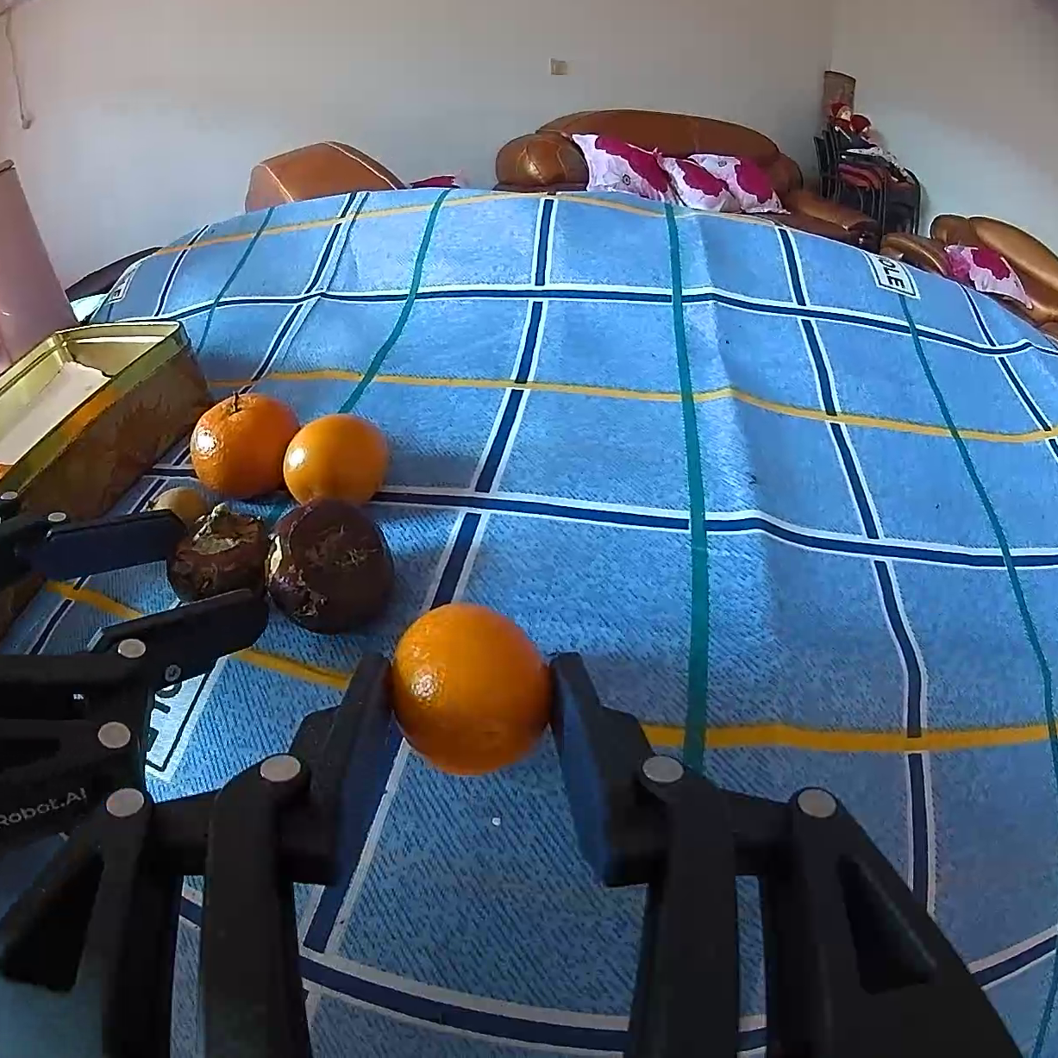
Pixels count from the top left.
<question>The dark wrinkled fruit @ (328,557) doesn't move. Which way, right or left, does the blue checked cloth @ (830,522) need to travel in the image to reach it?</question>
<answer>Left</answer>
<question>To get the blue checked cloth @ (830,522) to the orange @ (471,682), which way does it have to go in the frame: down or up?</question>
<answer>Down</answer>
<question>Which side of the image would the blue checked cloth @ (830,522) move toward on its way to the orange @ (471,682), the left or the right?</question>
<answer>Left</answer>
<question>With the gripper fingers opening to 6 centimetres, is the orange @ (471,682) too wide to fit between them? Return a boolean.</question>
<answer>False</answer>
<question>The orange @ (471,682) doesn't move, so does the blue checked cloth @ (830,522) have to travel farther from the camera or closer to the camera to get to it?</question>
<answer>Closer</answer>
